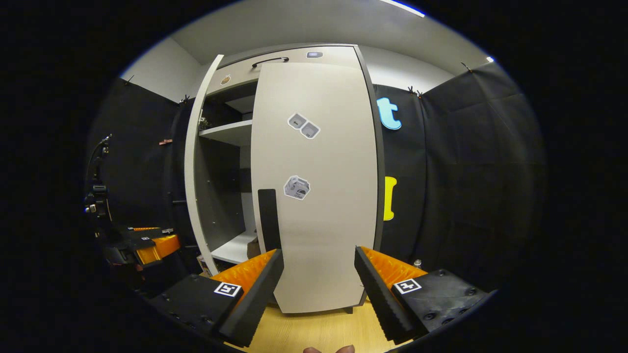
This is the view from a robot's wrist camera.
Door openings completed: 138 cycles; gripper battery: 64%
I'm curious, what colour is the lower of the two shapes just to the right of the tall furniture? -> The lower shape is yellow.
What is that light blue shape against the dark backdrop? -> A letter t
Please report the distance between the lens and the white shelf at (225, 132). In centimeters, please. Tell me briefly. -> 39.8 cm or so.
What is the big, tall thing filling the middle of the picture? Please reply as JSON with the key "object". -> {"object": "cabinet door"}
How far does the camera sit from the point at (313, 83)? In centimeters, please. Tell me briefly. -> About 29.8 cm from the camera.
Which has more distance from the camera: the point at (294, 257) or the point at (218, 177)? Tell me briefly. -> the point at (218, 177)
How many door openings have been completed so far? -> So far, 138 cycles of door opening have been completed.
